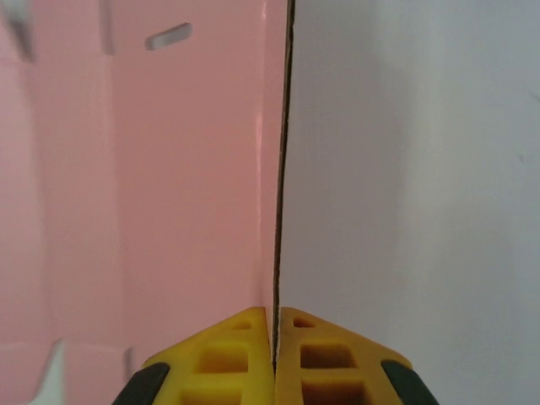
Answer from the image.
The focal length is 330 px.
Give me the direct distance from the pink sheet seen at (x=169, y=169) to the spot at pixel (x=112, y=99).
44 mm
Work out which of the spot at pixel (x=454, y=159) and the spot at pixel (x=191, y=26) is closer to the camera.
the spot at pixel (x=191, y=26)
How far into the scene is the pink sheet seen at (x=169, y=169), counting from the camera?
172 mm
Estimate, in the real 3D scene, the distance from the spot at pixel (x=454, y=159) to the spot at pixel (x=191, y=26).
171 mm
